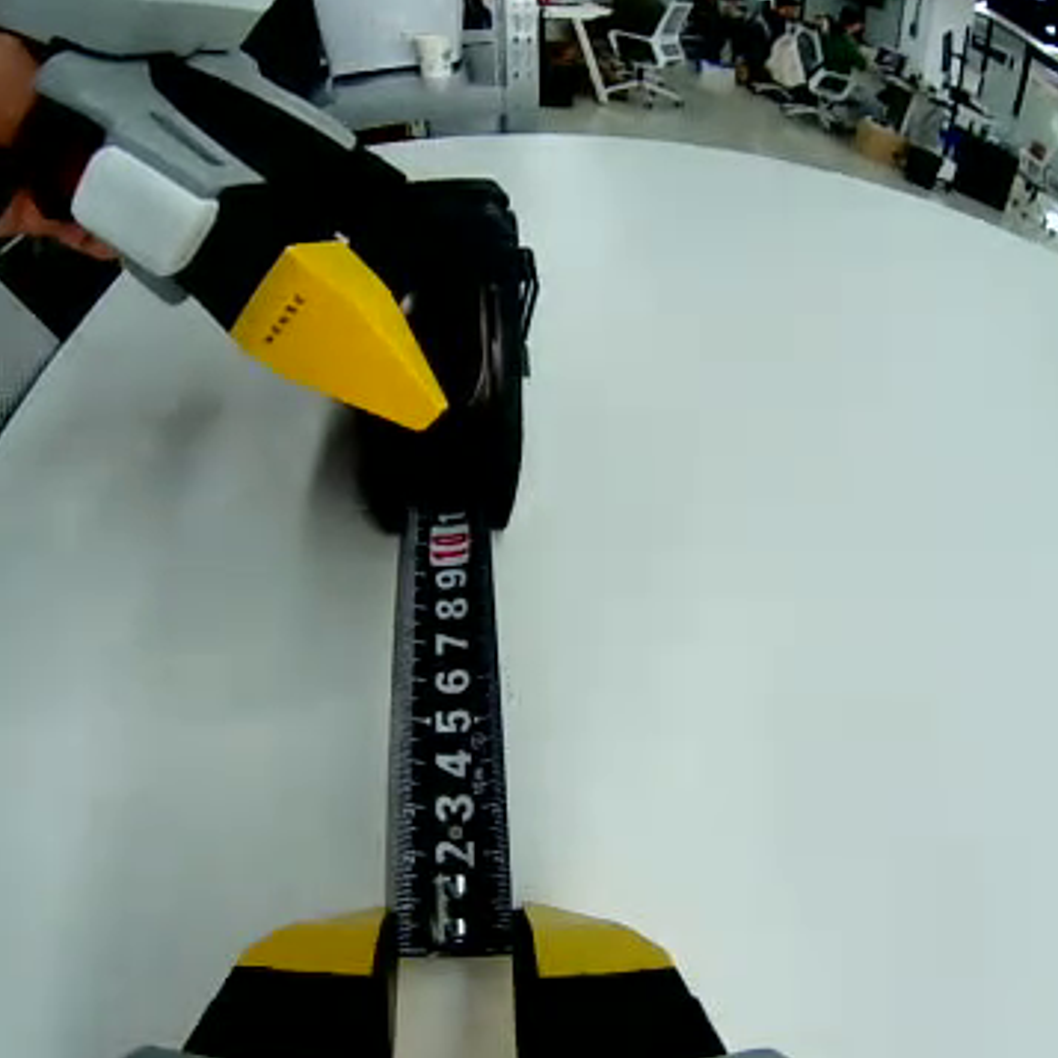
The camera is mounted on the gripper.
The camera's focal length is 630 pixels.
Question: What gripper opening do I need for the black tape measure seen at (451, 872)? Measure in mm.
Answer: Approx. 23 millimeters.

